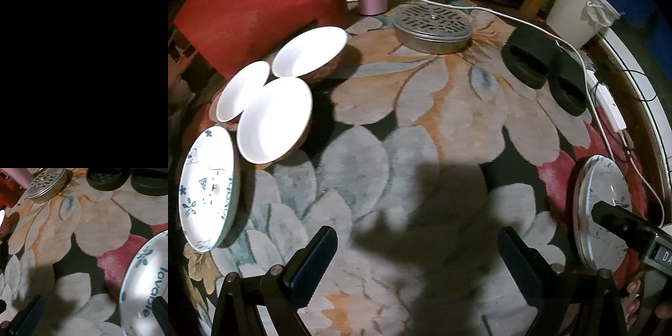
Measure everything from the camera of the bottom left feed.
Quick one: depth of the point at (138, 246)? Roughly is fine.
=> I'd estimate 19cm.
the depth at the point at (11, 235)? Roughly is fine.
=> The depth is 35cm.
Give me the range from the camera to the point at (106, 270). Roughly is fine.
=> Maybe 20cm.
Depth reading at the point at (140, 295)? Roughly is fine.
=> Approximately 14cm.
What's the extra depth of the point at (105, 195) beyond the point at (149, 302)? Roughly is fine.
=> by 11cm
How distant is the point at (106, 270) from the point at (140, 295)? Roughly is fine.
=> roughly 7cm
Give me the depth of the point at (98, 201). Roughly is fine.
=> Around 25cm.
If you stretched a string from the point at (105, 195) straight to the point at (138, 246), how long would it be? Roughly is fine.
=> It comes to 13cm.
